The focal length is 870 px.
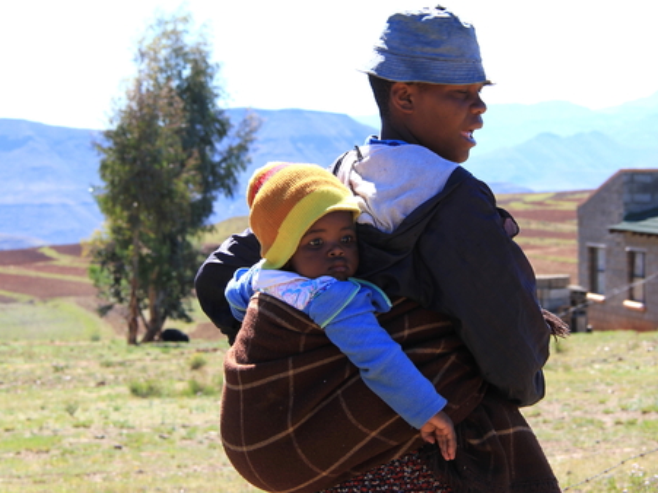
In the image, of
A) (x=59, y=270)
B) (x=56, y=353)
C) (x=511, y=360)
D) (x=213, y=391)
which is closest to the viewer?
(x=511, y=360)

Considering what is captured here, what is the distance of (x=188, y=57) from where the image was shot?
36.2 m

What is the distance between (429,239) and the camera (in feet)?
6.65

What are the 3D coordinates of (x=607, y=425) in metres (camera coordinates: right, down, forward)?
(2.81, 1.80, 8.61)

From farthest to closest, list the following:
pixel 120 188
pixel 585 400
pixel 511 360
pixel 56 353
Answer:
pixel 120 188 > pixel 56 353 > pixel 585 400 > pixel 511 360

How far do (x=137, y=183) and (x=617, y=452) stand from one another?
22.0m

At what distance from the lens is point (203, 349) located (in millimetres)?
21906

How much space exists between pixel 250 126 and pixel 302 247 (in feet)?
123

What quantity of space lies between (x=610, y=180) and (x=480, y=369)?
958 inches

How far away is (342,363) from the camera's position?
210cm

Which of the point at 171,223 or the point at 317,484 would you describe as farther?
the point at 171,223

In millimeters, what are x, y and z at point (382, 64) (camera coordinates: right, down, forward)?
(141, -474, 2254)

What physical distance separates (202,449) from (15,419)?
3388 millimetres

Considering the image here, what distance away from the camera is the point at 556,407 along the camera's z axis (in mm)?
9711

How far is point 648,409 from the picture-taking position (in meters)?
9.01

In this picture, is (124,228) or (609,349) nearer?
(609,349)

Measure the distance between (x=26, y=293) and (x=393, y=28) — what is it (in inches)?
2436

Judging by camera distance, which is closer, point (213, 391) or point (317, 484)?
point (317, 484)

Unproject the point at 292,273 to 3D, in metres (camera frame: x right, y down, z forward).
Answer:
(-0.09, 0.07, 2.15)

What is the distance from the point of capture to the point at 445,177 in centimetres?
209

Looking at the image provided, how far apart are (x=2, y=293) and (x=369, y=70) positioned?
6223 cm

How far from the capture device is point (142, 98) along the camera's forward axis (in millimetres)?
27812

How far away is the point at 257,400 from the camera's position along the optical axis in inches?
83.0
